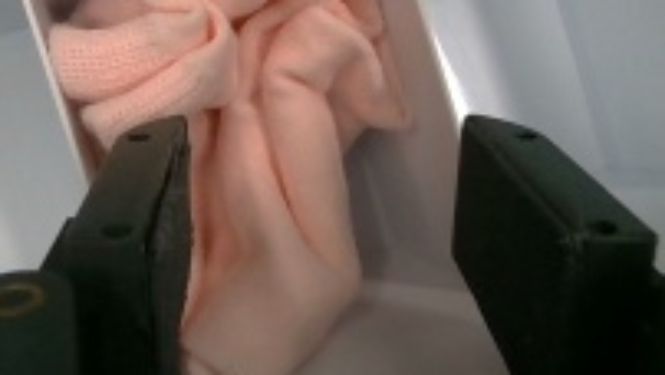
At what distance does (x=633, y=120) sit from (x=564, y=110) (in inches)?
0.66

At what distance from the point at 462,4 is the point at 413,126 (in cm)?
5.4

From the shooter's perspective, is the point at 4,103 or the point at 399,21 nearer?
the point at 399,21

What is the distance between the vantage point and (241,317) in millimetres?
113

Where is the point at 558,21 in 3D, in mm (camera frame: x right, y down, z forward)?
(55, -41, 179)

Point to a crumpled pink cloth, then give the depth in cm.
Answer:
[228,4], 11.2 cm

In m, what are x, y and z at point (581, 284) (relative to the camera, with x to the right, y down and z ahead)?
(0.023, 0.009, 0.069)

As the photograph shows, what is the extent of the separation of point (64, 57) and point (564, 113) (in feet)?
0.409

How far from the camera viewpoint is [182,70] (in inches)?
4.20

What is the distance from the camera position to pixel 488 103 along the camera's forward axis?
17.6cm

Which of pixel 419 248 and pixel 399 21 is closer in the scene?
pixel 399 21

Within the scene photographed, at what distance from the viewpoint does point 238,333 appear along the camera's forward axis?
0.368 feet

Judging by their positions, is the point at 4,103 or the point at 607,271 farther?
the point at 4,103

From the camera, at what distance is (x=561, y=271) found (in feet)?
0.230

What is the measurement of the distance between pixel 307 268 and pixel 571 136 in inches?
3.65

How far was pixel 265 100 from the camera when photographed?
0.126 metres

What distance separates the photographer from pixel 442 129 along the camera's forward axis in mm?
125

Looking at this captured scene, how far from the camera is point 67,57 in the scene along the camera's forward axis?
0.334 ft
